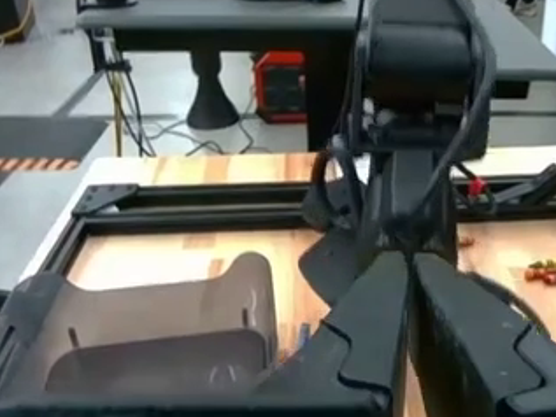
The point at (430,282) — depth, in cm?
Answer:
8.8
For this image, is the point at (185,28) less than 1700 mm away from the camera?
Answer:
yes
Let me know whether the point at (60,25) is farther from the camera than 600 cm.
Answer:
no
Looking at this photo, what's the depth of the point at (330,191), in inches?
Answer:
19.3
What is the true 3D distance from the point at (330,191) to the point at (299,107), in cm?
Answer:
231.7
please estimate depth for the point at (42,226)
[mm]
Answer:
2211
